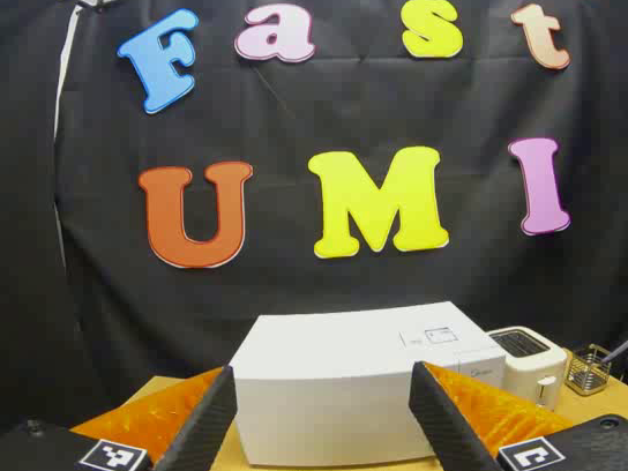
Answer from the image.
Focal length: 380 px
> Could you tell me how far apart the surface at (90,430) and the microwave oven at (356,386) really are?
Close to 0.416 m.
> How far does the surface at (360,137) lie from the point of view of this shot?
Estimated at 0.900 m.
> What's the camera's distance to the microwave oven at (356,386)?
Estimated at 0.450 m.
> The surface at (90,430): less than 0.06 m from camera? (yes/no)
No.
